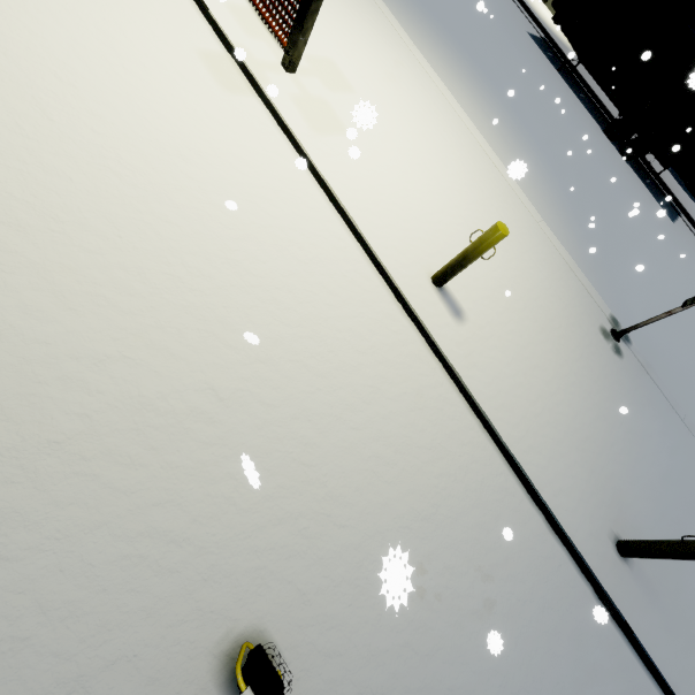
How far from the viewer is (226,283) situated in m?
3.69

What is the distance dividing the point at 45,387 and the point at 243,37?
550 centimetres

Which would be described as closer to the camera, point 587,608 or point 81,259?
point 81,259

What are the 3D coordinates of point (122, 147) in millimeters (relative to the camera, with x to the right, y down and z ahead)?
(-2277, -2018, 3746)

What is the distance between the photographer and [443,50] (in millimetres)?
10326

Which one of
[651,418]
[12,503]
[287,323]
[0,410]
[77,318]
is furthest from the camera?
[651,418]

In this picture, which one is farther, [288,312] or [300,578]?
[288,312]

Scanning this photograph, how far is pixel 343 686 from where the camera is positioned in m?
2.76

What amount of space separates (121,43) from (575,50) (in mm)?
20025

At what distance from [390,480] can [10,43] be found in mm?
5693

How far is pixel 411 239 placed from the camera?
5344 mm

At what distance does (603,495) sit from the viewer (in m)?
5.12

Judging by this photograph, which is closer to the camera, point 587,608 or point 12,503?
point 12,503

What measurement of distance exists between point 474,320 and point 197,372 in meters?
3.81

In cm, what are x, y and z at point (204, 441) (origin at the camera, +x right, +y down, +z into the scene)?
(-117, 77, 299)

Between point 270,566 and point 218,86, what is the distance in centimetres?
560

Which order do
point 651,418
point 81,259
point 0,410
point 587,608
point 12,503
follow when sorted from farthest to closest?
point 651,418, point 587,608, point 81,259, point 0,410, point 12,503

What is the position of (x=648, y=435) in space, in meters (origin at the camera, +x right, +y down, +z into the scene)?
(5.32, 1.56, 6.50)

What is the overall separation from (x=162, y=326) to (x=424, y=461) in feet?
9.66

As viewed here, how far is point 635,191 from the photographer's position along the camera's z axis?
49.3 ft

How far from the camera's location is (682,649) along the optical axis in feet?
15.2

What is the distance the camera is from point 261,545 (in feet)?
9.46

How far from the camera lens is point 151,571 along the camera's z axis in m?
2.48
